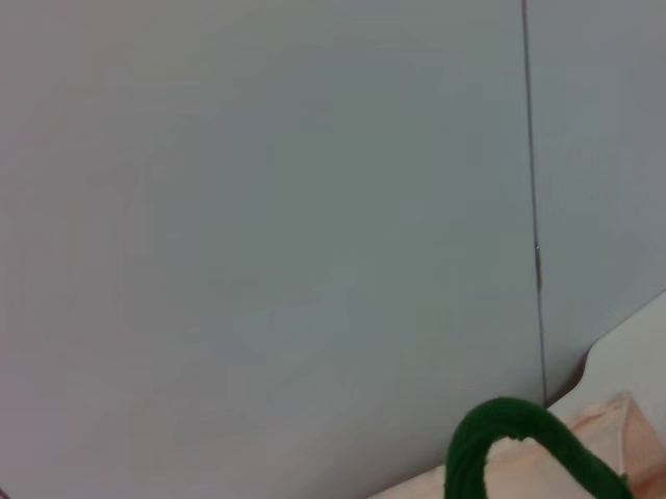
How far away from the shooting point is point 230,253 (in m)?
0.362

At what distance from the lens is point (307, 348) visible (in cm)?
42.3

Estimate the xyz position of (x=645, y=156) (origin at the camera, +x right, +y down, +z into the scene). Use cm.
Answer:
(25.6, -7.7, 51.3)

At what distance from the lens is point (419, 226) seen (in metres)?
0.427

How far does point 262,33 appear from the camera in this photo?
31.7 cm

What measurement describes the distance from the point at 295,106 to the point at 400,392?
0.250 m

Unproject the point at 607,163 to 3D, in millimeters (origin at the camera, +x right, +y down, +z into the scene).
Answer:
(217, -69, 495)

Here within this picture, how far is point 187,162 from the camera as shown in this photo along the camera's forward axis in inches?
12.85

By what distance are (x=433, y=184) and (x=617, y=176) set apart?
0.607 feet

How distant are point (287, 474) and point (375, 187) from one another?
0.734 feet

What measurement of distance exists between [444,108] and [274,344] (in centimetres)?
18.4

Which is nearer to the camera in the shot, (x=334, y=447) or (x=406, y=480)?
(x=334, y=447)

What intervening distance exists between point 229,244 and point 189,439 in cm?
13.6

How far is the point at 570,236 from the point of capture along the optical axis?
0.513m

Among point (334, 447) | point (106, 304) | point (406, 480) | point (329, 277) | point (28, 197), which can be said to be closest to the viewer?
point (28, 197)

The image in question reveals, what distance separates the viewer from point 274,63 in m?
0.327

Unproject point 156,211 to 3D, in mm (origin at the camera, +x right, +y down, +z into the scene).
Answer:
(-88, -21, 329)

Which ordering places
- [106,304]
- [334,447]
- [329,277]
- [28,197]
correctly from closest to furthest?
[28,197] < [106,304] < [329,277] < [334,447]

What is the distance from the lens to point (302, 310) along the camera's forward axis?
40.7 centimetres

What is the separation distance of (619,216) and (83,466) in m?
0.445

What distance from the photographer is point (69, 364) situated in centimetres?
34.2

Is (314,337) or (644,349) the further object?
(644,349)

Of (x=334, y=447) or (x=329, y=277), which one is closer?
(x=329, y=277)
